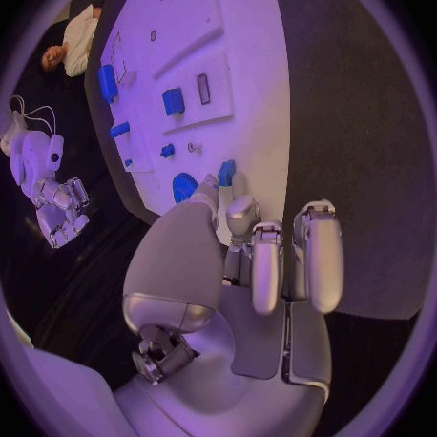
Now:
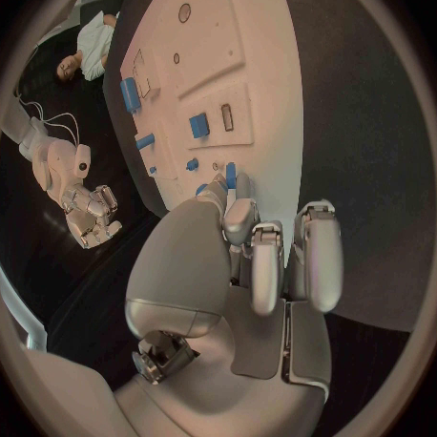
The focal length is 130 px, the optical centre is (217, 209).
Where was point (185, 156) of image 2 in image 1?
[160, 141]
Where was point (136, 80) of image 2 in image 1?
[114, 66]
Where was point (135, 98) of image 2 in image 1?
[111, 85]
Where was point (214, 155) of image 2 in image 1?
[190, 136]
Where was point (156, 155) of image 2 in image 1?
[131, 145]
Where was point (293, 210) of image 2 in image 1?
[281, 194]
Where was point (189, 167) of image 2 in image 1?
[164, 153]
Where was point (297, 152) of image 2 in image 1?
[283, 122]
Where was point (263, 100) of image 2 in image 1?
[244, 67]
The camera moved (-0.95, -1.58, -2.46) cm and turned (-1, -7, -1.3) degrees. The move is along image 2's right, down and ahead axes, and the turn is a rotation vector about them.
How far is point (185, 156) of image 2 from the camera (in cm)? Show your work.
In image 1: (160, 141)
Lens distortion: too large to triangulate
Depth by eye ≈ 22.5 cm
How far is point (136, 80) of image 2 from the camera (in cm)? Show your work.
In image 1: (114, 66)
Lens distortion: too large to triangulate
Depth by eye ≈ 18.7 cm
